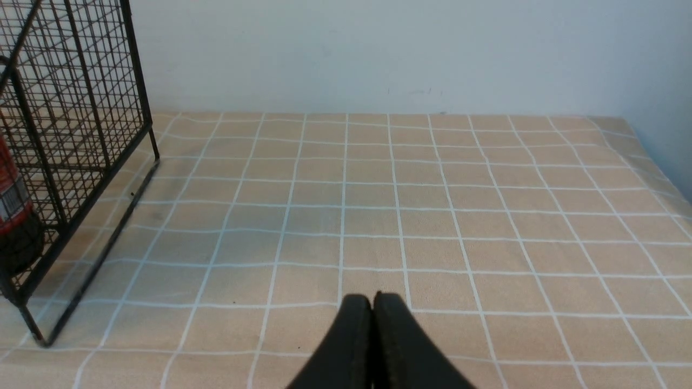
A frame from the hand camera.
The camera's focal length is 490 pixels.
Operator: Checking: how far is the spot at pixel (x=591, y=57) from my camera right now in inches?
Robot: 21.0in
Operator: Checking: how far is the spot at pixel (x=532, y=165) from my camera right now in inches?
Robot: 18.9in
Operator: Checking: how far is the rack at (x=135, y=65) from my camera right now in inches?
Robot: 17.0in
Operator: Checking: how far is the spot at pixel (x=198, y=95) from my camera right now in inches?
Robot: 22.1in
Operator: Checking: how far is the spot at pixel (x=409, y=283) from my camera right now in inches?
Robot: 13.5in
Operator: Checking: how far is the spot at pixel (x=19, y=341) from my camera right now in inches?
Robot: 11.6in
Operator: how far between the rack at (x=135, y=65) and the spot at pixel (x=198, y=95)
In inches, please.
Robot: 5.1in
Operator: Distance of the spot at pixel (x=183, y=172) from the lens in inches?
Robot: 18.0in
